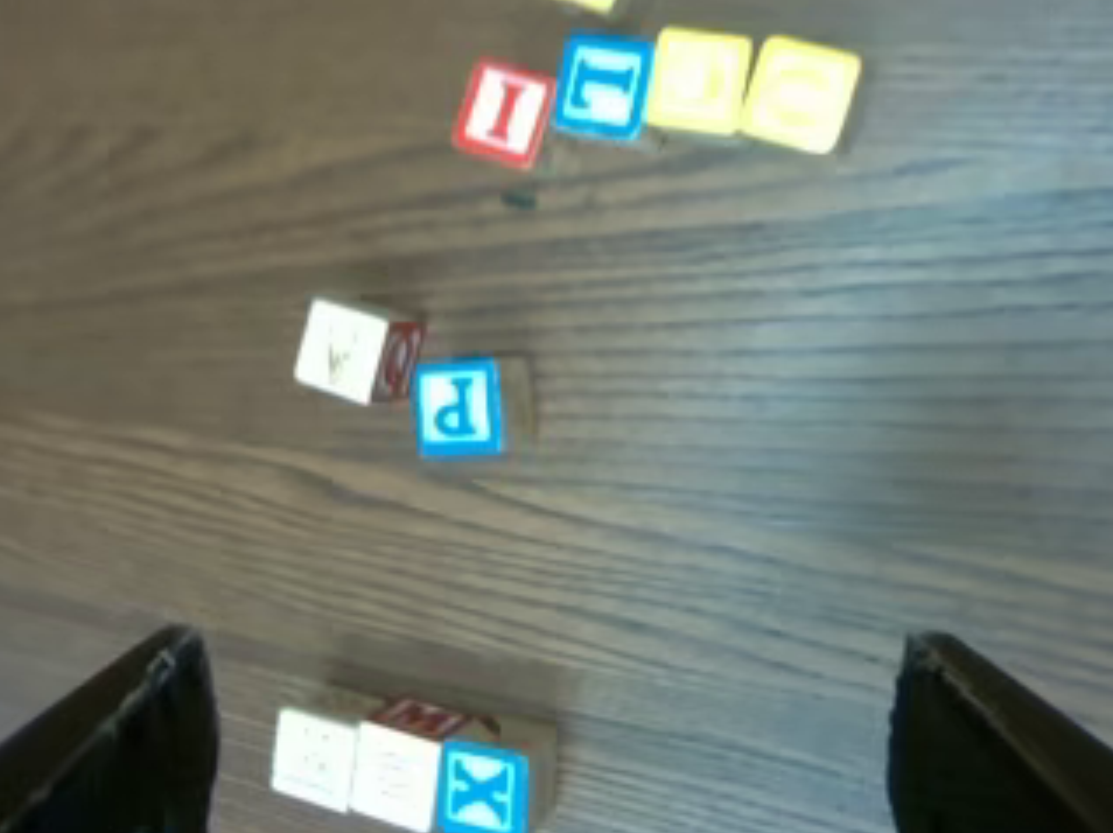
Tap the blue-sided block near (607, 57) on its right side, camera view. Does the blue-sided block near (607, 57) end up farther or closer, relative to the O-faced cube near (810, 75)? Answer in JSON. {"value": "farther"}
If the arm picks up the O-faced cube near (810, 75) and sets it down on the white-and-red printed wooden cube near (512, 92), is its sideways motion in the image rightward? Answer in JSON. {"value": "no"}
